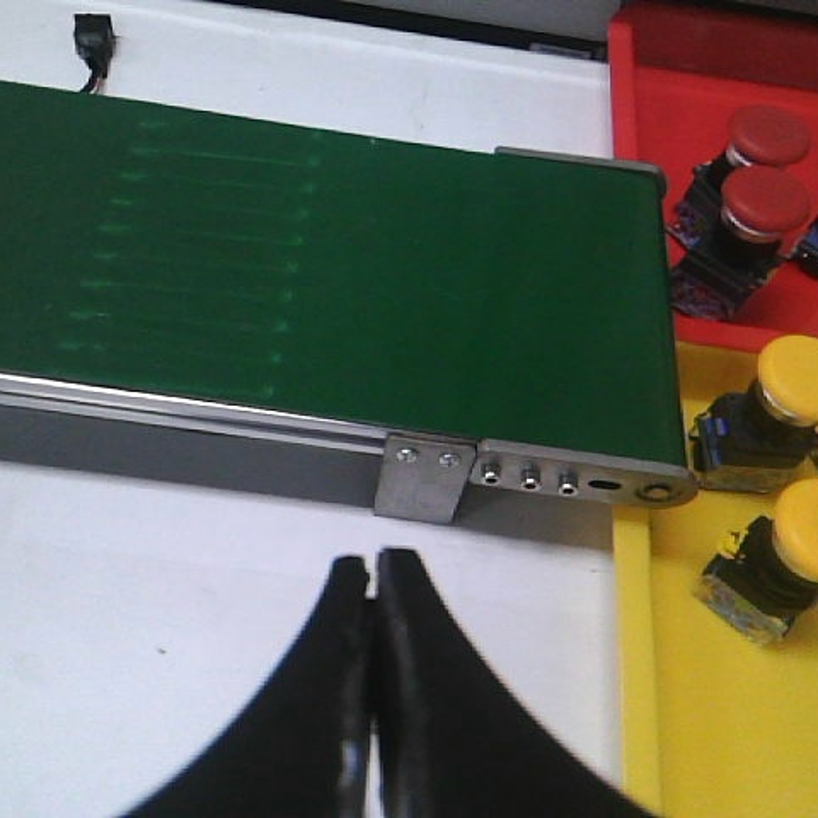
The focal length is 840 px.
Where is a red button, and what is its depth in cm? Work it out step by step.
Location: (767, 135)
Endpoints: (730, 136), (808, 136)
Apparent span = 808 - 730 = 78 px
Actual span ~ 3.6 cm
Distance = focal length * actual span / apparent span = 840 * 3.6 / 78 = 38.8 cm
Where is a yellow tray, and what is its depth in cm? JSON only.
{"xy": [806, 725], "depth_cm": 32.2}
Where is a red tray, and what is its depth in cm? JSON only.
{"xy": [689, 67], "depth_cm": 52.8}
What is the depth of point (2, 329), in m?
0.306
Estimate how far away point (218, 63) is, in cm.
50.1
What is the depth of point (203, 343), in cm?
31.1
